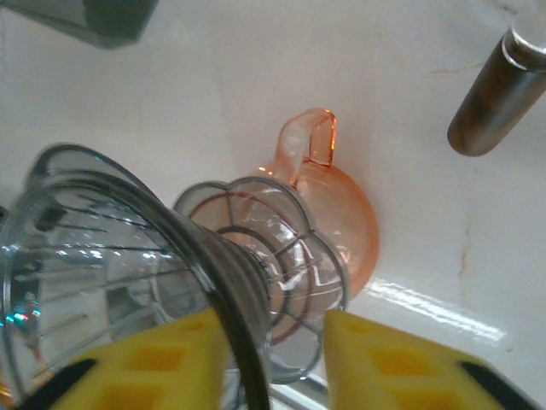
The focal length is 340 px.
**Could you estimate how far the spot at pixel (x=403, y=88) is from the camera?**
194 mm.

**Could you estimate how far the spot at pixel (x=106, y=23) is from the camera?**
244 mm.

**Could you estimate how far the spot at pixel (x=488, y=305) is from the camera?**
191 mm.

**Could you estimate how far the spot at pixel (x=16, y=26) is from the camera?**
340 mm.

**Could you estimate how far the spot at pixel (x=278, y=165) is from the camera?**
231 mm.

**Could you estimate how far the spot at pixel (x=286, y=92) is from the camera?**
225 mm.

